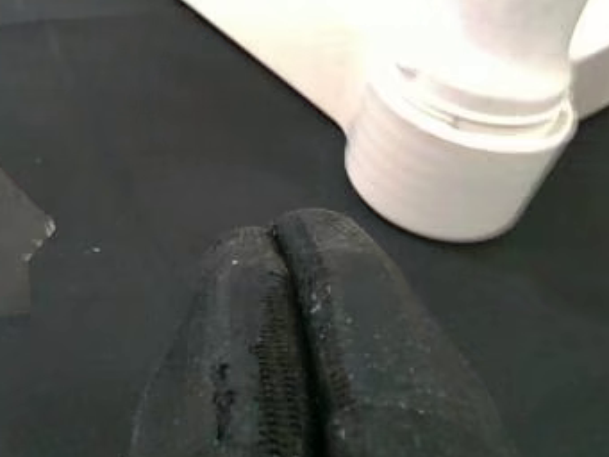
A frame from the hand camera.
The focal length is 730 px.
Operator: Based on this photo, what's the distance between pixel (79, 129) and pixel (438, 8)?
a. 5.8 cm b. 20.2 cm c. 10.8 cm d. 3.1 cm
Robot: c. 10.8 cm
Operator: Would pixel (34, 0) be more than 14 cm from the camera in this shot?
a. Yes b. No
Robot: a. Yes
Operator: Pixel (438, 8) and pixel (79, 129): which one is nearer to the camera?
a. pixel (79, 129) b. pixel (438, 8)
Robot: b. pixel (438, 8)
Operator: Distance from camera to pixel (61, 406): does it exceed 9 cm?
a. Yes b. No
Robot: a. Yes
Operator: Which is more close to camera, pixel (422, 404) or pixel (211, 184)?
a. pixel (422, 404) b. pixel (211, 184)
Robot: a. pixel (422, 404)
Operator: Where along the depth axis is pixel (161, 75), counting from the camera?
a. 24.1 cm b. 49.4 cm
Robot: a. 24.1 cm
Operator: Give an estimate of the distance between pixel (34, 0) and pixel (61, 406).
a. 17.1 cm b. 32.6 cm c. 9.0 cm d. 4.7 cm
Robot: a. 17.1 cm
